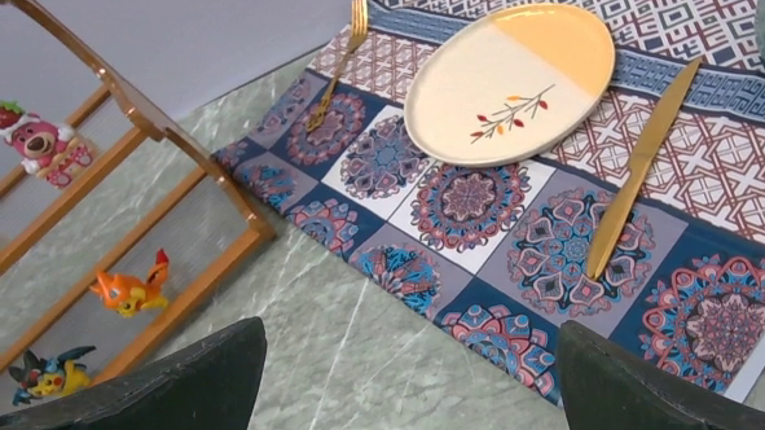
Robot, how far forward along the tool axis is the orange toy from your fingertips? It's 21.1 cm.
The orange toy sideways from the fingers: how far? Looks like 28.6 cm left.
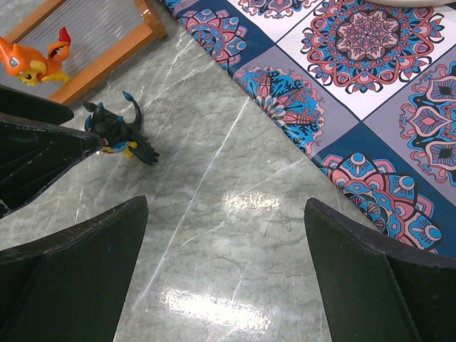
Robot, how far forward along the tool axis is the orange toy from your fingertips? It's 19.1 cm.
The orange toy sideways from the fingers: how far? Looks like 21.7 cm left.
